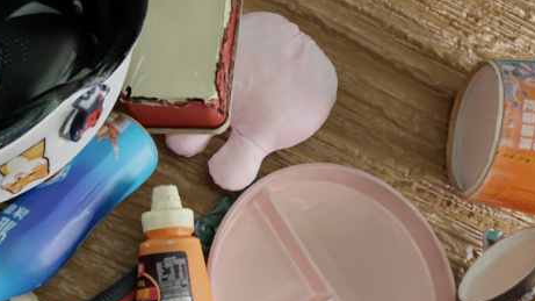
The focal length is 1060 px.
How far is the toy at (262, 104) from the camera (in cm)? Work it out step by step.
Edges: (307, 34), (213, 182)
Actual span ≈ 14.8 cm
Span in pixels = √((307 - 213)² + (182 - 34)²) = 175 px
Distance = focal length · actual span / span in pixels = 1060 · 14.8 / 175 = 89.6 cm
